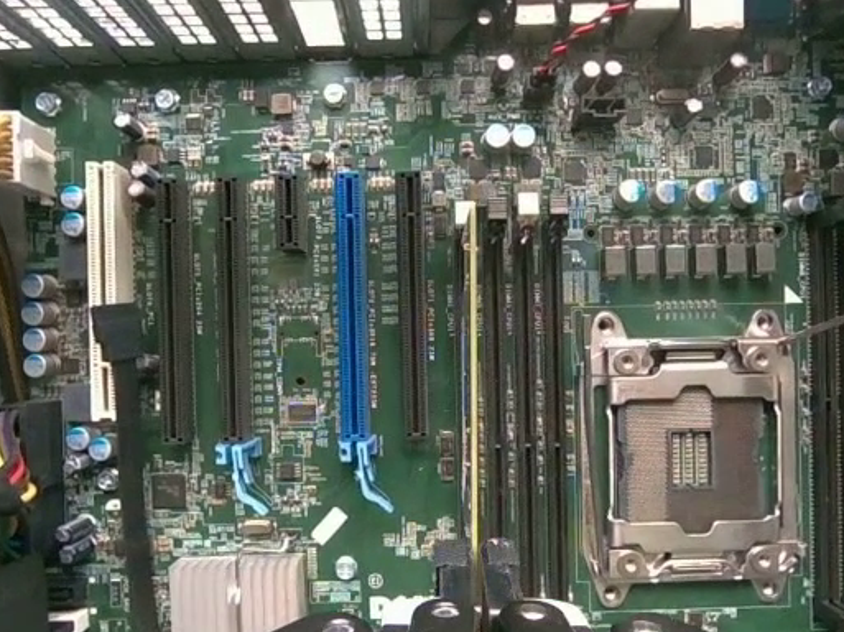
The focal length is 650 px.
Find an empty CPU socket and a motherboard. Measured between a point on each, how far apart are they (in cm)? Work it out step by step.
Empty CPU socket: pixel (695, 450), depth ≈ 22.6 cm
Motherboard: pixel (303, 155), depth ≈ 22.7 cm
Difference across the image ≈ 17.1 cm
Depth difference = 22.7 - 22.6 = 0.1 cm
Straight-line distance = sqrt(difference across the image^2 + depth difference^2) = sqrt(17.1^2 + 0.1^2) = 17.1 cm
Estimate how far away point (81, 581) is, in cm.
22.4
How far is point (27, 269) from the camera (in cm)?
22.5
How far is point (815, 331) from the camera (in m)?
0.207
